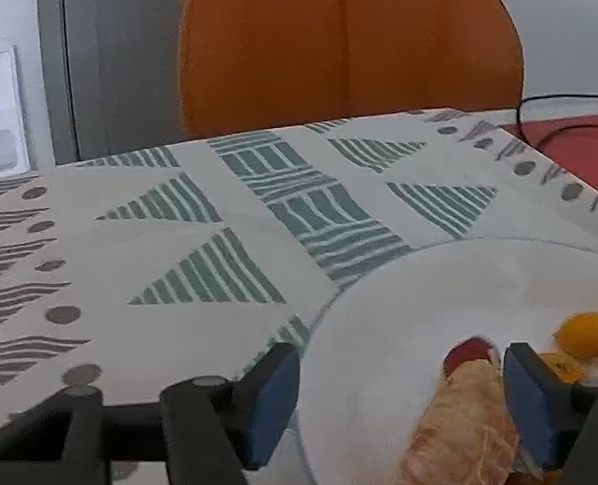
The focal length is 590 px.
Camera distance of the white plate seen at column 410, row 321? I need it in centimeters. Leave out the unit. 25.6
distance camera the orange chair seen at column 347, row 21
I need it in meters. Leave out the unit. 0.724
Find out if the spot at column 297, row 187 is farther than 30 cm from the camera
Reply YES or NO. YES.
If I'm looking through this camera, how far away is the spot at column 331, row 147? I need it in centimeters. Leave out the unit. 44.9
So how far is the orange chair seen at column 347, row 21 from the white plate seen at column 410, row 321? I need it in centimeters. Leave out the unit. 56.8
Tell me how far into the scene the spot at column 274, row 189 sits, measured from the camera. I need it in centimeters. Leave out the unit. 38.7
